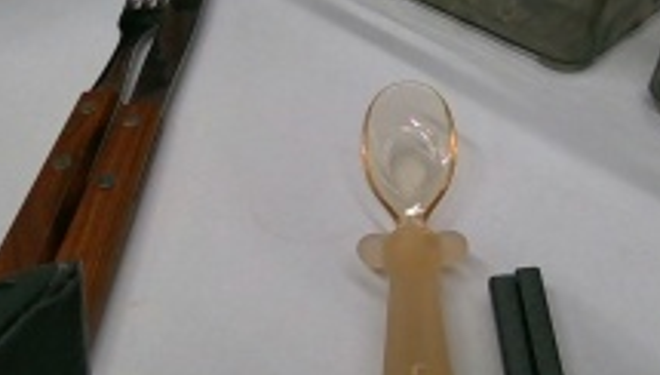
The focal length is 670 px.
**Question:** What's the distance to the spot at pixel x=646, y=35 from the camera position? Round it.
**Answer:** 0.23 m

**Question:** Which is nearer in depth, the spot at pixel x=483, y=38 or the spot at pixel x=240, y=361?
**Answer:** the spot at pixel x=240, y=361

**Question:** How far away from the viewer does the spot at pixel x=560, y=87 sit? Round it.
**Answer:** 0.22 m

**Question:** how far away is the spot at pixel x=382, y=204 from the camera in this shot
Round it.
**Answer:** 0.19 m

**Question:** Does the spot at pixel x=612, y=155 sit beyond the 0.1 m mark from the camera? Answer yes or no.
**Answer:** yes

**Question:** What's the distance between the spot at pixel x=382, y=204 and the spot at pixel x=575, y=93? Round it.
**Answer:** 0.08 m

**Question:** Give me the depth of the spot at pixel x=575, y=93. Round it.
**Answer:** 0.22 m

